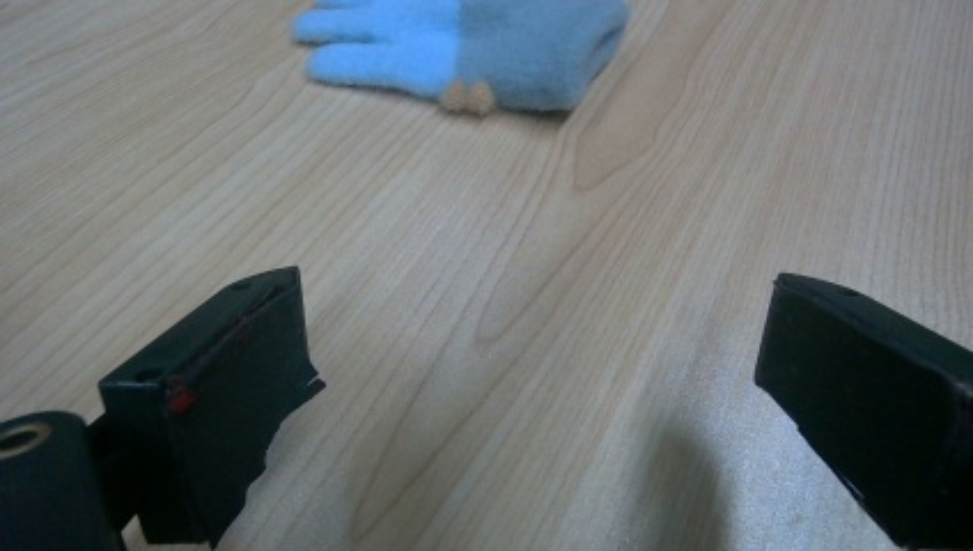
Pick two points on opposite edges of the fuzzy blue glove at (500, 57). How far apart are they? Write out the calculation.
True size ≈ 11.2 cm
Endpoints: (310, 57), (611, 57)
Apparent size = 611 − 310 = 301 px
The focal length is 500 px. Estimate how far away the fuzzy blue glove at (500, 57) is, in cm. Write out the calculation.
Distance from the camera = focal length × true size / apparent size = 500 × 11.2 / 301 = 18.6 cm
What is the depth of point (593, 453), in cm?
10.8
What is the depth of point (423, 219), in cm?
14.7
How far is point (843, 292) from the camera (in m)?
0.08
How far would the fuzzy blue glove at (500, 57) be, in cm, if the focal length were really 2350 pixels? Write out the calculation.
Distance from the camera = focal length × true size / apparent size = 2350 × 11.2 / 301 = 87.4 cm
